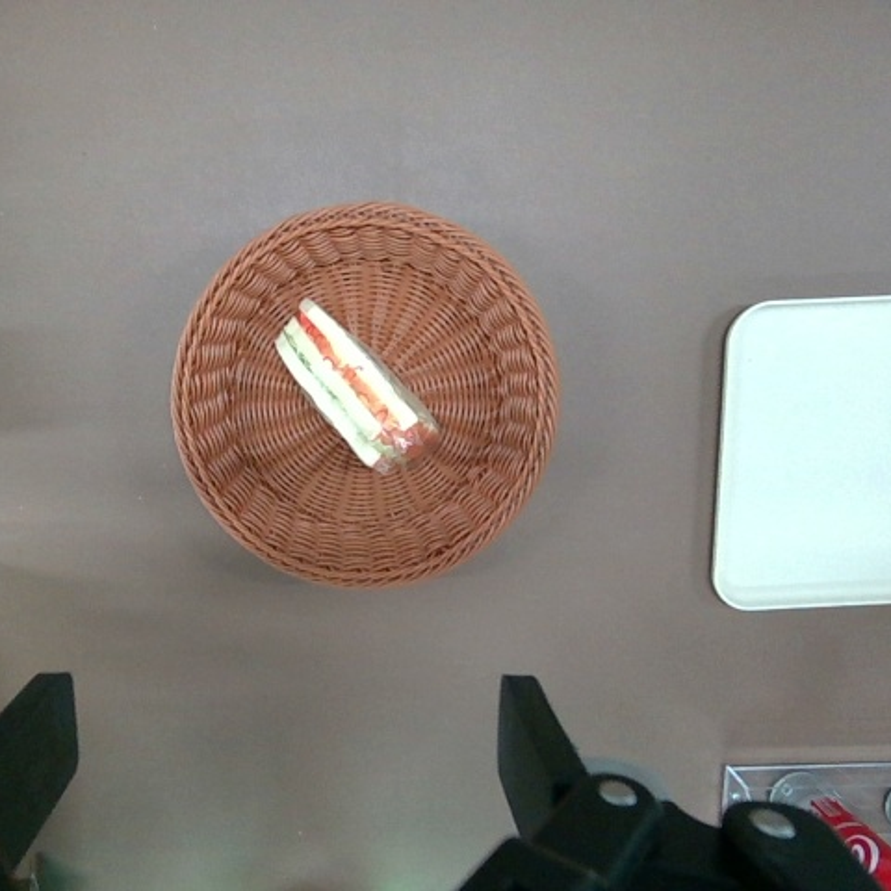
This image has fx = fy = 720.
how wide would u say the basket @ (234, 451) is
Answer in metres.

Around 0.291m across.

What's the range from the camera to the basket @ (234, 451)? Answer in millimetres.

The camera is 592mm from the basket @ (234, 451).

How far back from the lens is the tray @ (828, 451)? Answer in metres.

Roughly 0.603m from the viewpoint.

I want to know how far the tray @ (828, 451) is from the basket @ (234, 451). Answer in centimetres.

The distance is about 49.8cm.

